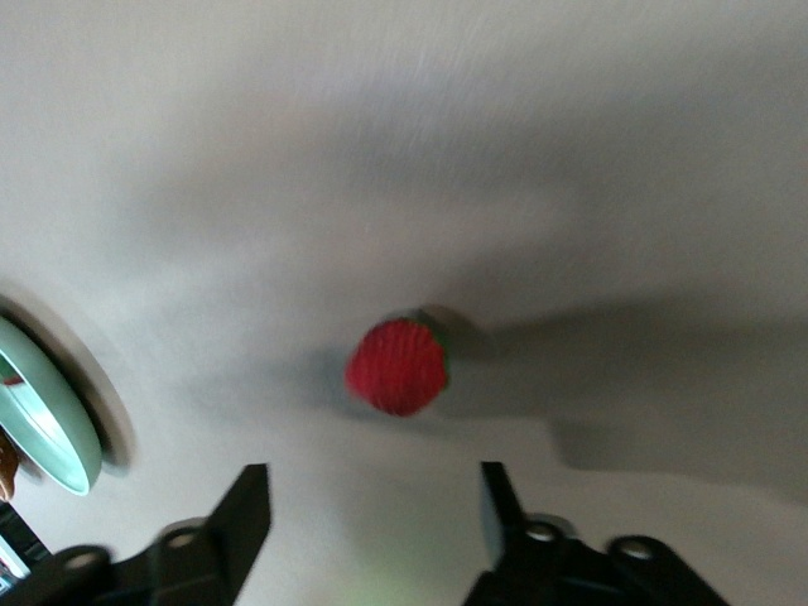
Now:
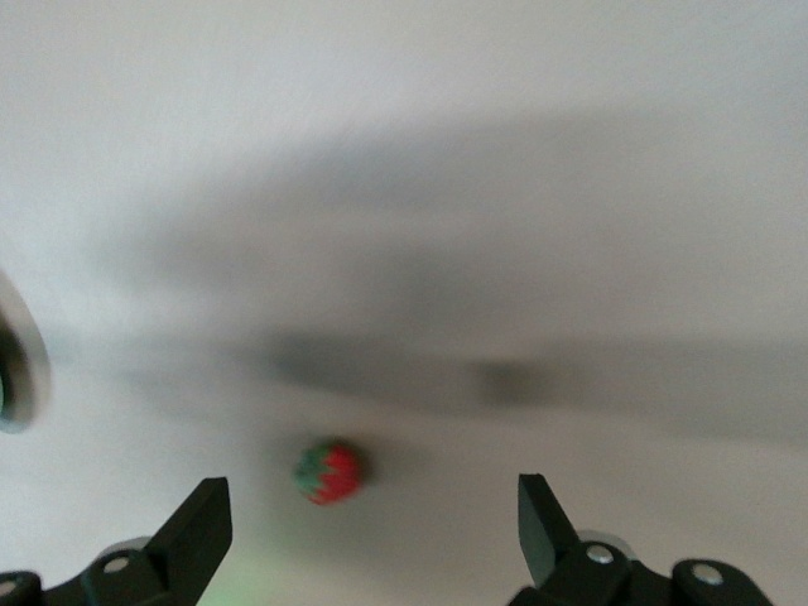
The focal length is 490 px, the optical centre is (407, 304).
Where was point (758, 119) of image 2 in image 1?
out of view
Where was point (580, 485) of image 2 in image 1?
[770, 513]
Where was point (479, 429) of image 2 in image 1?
[589, 441]
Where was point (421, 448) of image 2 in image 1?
[514, 472]
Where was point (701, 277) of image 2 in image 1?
out of view
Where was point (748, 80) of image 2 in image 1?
out of view
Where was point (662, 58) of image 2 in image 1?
out of view
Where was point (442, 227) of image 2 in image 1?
[477, 156]
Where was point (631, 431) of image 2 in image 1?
out of view
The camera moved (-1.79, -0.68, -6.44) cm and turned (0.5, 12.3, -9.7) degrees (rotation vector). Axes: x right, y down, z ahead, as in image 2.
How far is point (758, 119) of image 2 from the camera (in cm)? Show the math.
Same point in image 1: out of view, so can't triangulate
Depth ≈ 14.9 cm
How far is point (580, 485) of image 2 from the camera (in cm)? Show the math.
Same point in image 1: (770, 513)
Lens distortion: small
Corrected for the turn = (770, 513) rotated by (-0.5, -12.3, 9.7) degrees = (595, 538)
Disparity in y = 538 − 485 = 53 px
Pixels from centre = 538 − 304 = 234 px
Depth = (focal length × move down − pixels from centre × move ahead) / disparity = (490 × (-0.68) − 234 × (-6.44)) / 53 = (-333.2 − (-1506.96)) / 53 = 1173.76 / 53 = 22.1 cm
